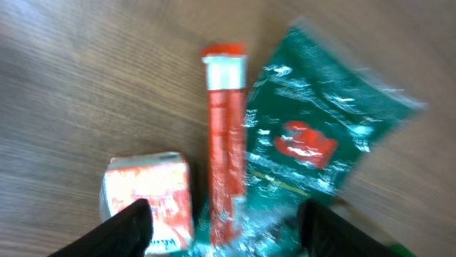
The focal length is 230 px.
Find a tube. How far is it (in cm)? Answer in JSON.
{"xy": [224, 128], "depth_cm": 16.4}
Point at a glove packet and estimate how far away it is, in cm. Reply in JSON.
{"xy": [320, 135], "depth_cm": 19.5}
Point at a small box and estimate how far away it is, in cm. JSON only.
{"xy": [146, 188], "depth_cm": 15.6}
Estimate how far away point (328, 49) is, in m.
0.165
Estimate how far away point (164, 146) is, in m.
0.179
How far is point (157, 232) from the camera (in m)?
0.167
